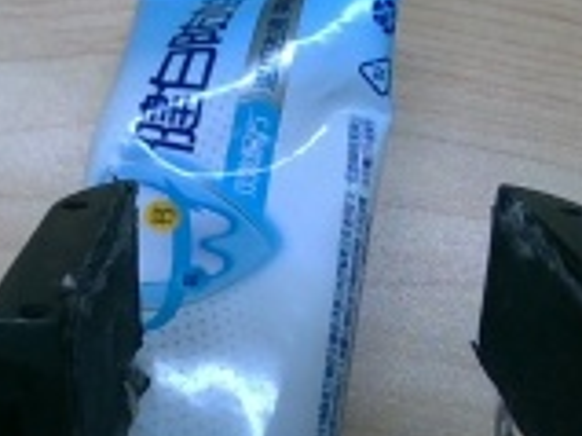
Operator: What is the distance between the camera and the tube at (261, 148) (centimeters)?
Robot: 12.7cm
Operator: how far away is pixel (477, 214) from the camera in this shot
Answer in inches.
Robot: 6.2in
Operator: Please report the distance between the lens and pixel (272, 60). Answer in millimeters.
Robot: 132mm
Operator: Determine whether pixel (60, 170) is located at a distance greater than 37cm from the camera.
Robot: No
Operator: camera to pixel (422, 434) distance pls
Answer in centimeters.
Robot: 14.2cm
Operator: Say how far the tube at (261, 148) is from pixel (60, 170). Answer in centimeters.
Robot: 4.7cm
